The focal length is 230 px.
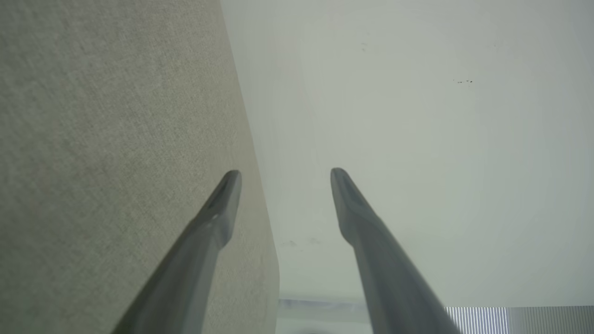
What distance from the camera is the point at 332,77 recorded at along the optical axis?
0.58 m

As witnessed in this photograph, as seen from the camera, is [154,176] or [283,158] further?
[283,158]

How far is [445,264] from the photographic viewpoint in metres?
0.84

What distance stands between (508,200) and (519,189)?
1.88 inches

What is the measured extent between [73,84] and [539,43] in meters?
0.78

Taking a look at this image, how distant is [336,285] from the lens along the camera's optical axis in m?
1.09

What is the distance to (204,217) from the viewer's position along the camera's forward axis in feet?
0.26

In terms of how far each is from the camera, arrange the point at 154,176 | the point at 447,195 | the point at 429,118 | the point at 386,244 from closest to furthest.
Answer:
the point at 386,244, the point at 154,176, the point at 429,118, the point at 447,195

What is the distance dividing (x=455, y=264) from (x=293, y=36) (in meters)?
0.96

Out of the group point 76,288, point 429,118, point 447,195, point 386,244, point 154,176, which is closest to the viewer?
point 386,244

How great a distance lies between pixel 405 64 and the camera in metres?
0.55

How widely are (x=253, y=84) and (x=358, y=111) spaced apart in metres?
0.29

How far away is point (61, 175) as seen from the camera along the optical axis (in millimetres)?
107

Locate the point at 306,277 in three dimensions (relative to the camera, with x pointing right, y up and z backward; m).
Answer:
(0.047, -0.561, -1.076)

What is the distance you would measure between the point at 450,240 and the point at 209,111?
94.6cm

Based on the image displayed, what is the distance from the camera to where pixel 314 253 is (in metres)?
0.97

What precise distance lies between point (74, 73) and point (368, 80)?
57.2 cm

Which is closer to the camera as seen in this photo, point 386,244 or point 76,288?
point 386,244

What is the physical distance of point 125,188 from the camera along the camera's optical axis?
142 millimetres

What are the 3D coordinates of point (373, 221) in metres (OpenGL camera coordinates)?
(0.027, -0.021, -0.078)

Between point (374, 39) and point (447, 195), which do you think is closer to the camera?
point (374, 39)

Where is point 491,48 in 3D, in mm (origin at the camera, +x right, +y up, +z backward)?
(449, 258, -500)

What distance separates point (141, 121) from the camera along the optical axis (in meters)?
0.15
